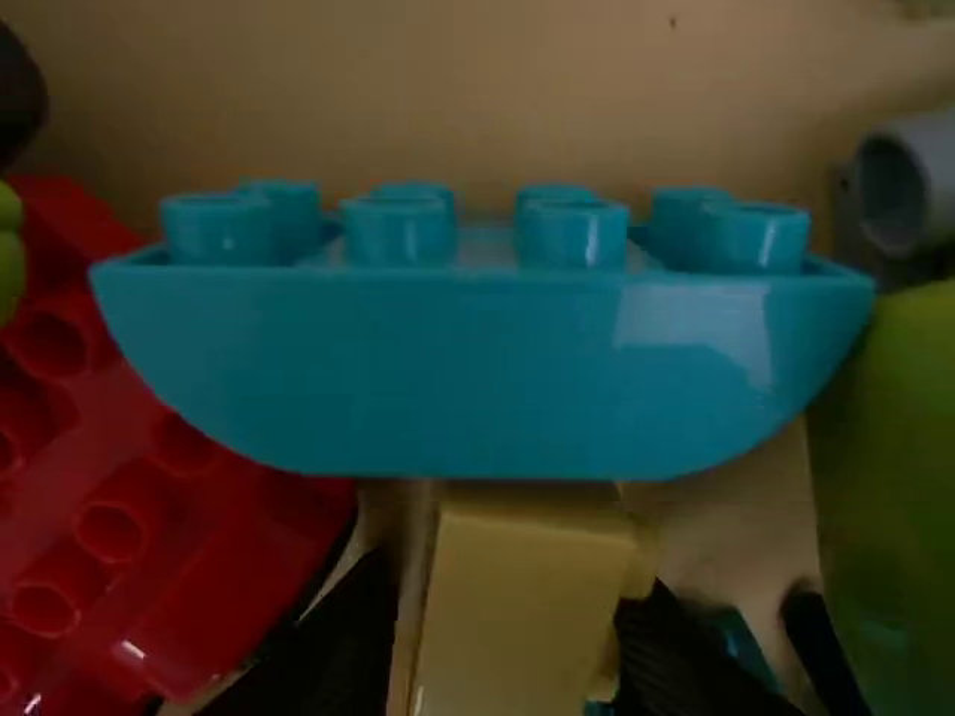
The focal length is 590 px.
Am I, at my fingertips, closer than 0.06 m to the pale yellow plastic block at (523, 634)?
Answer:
Yep
